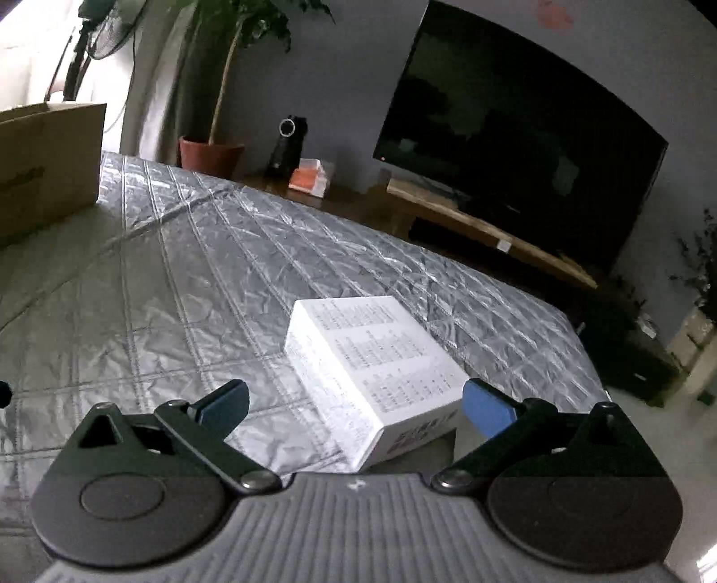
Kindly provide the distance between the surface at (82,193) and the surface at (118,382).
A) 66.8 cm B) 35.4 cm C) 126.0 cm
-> B
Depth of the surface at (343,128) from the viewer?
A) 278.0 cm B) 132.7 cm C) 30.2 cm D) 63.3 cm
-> B
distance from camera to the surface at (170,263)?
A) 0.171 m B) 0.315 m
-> B
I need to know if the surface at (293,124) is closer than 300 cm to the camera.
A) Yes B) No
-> A
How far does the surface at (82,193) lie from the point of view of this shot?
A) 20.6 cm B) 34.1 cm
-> B
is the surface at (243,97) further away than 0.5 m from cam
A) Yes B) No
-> A
